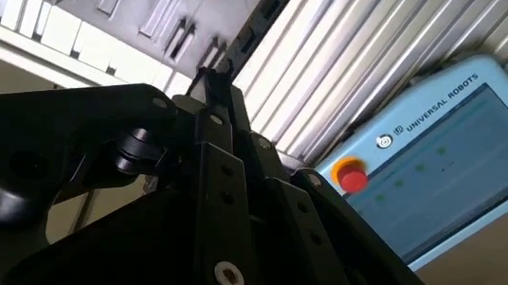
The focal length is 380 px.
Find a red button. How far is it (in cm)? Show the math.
Location: (353, 178)
Opposite edges: (337, 178), (367, 178)
Span in pixels = 367 − 337 = 30 px
True span ≈ 2.9 cm
Distance from the camera = focal length × true span ÷ span in pixels = 380 × 2.9 ÷ 30 = 36.7 cm
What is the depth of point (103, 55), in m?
0.379
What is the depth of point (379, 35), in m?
0.369
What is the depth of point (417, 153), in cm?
39.7
